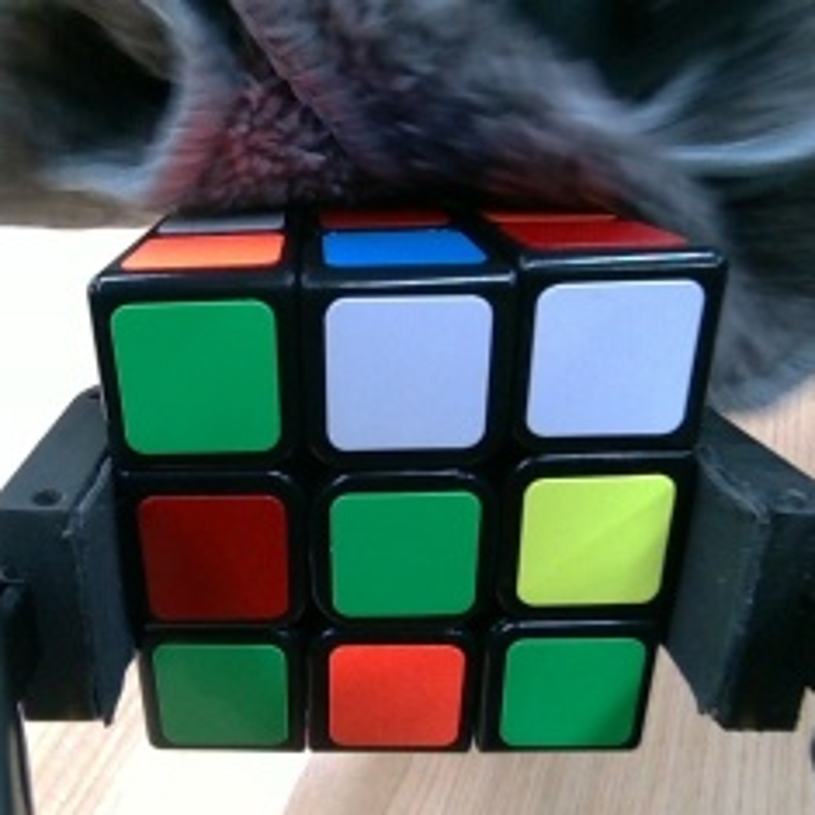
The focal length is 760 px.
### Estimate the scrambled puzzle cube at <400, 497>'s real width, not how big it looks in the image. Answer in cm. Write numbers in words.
six centimetres

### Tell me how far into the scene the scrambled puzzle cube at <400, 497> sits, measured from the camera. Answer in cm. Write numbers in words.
eight centimetres

